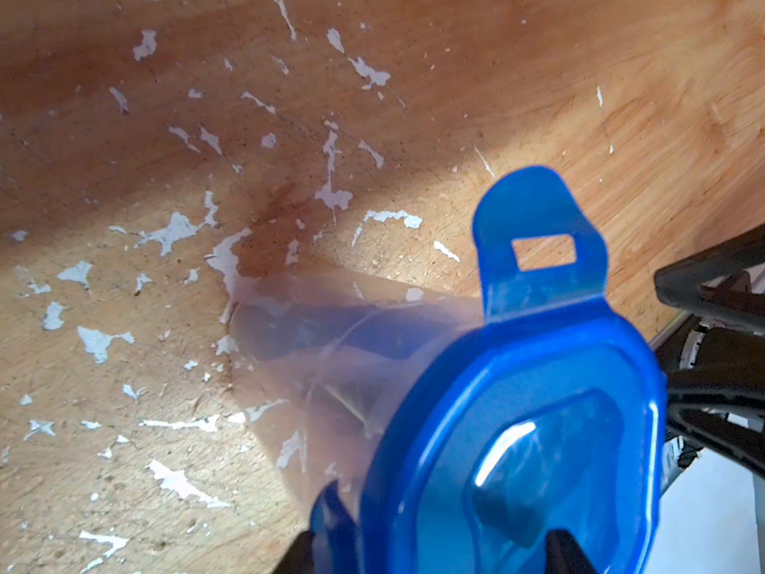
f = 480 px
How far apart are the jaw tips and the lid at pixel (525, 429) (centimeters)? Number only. 2.9
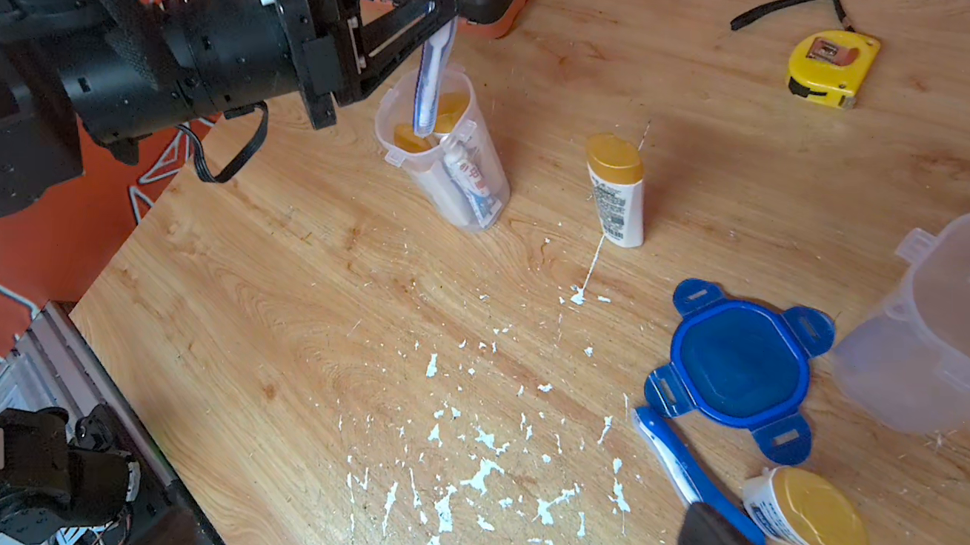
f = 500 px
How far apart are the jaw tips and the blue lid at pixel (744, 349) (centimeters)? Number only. 34.3
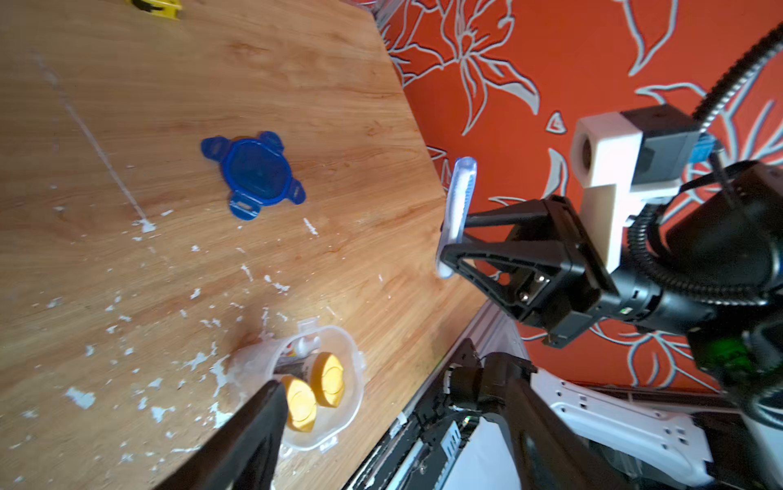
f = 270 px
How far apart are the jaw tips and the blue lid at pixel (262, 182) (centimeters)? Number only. 33.5
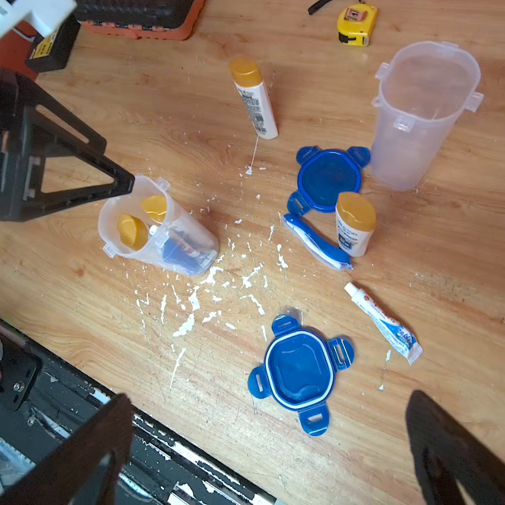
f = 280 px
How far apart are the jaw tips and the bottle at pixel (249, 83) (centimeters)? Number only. 33.6
